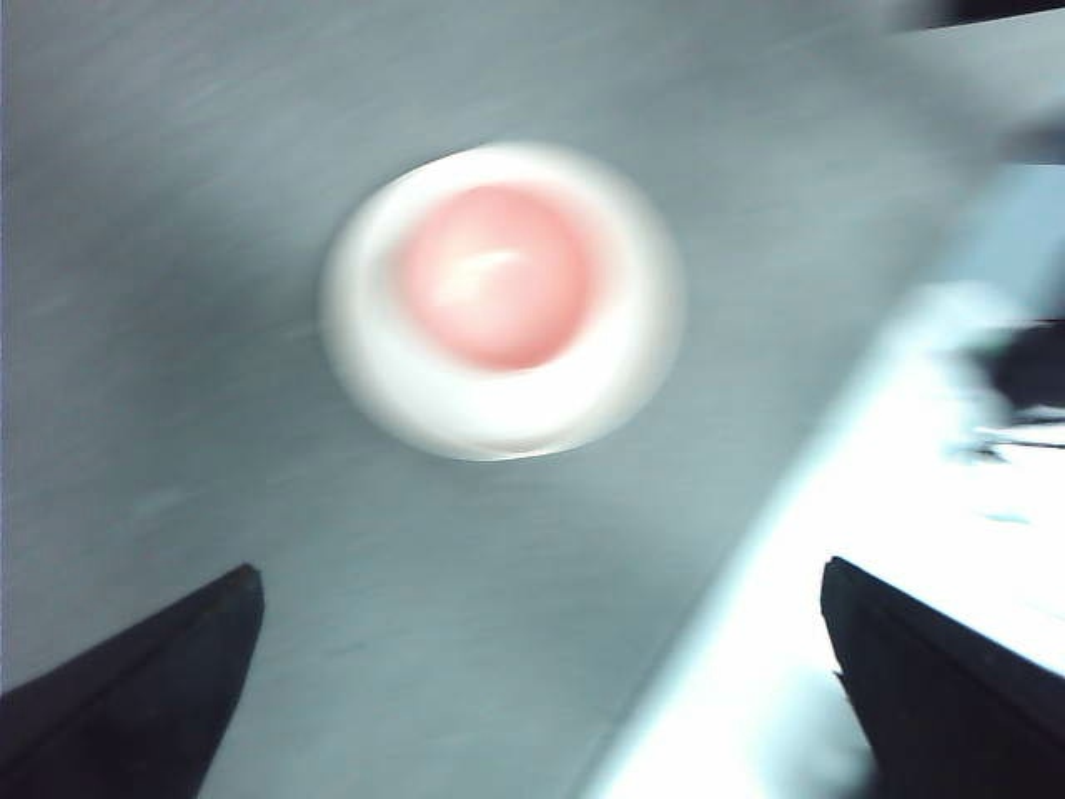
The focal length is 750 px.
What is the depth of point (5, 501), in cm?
41.5
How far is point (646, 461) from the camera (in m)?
0.474
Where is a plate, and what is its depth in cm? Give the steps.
Position in the image: (616, 357)
Edge pixels: (321, 302), (679, 302)
Size in the image = 679 − 321 = 358 px
True size ≈ 23.0 cm
Distance from the camera = focal length × true size ÷ size in the image = 750 × 23.0 ÷ 358 = 48.2 cm
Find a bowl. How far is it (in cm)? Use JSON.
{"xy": [496, 275], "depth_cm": 48.2}
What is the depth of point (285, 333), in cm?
46.0
